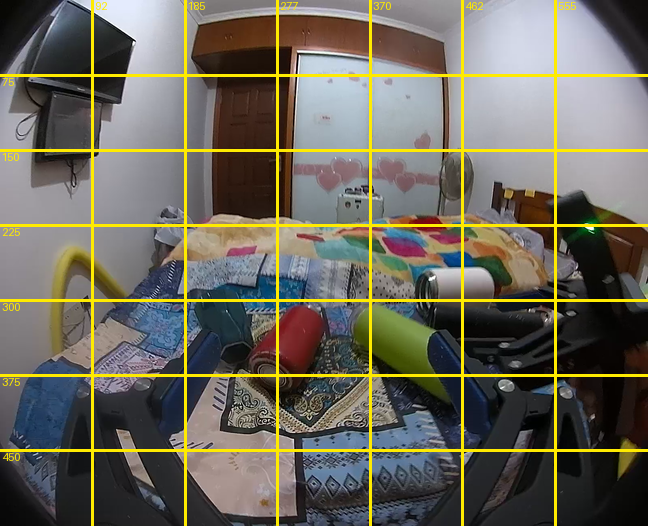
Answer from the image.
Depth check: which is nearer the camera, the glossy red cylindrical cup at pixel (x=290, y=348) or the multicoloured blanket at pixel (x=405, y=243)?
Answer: glossy red cylindrical cup
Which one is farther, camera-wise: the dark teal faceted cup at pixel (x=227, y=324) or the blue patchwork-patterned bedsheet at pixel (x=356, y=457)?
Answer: dark teal faceted cup
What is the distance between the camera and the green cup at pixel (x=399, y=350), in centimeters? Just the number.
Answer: 25.4
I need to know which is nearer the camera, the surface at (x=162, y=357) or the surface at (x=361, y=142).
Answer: surface at (x=162, y=357)
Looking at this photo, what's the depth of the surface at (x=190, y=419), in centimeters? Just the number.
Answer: 18.4
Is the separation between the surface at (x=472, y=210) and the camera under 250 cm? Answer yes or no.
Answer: yes
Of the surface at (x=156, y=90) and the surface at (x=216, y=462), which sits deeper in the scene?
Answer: surface at (x=156, y=90)
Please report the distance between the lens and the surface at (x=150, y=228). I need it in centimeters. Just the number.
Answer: 147.7
